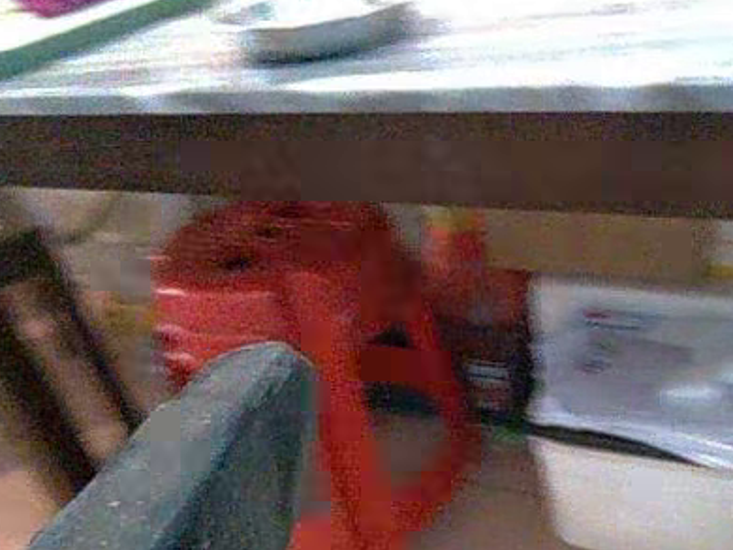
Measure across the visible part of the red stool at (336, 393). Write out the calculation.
Physical span ≈ 48.5 cm
Opposite edges: (224, 209), (418, 528)
Span in the image = √((418 - 224)² + (528 - 209)²) = 373 px
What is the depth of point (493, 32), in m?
0.562
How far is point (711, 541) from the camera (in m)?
0.916
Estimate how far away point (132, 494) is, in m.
0.065
